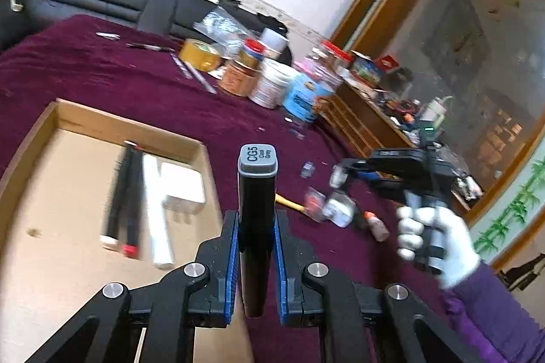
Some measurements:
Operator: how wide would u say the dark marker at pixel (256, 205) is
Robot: 1.3 cm
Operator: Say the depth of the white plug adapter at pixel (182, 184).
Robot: 28.1 cm
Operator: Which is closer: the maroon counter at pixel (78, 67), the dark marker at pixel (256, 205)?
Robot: the dark marker
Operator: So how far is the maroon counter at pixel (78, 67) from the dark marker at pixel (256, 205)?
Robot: 44.3 cm
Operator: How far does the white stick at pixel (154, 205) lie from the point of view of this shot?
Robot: 24.9 cm
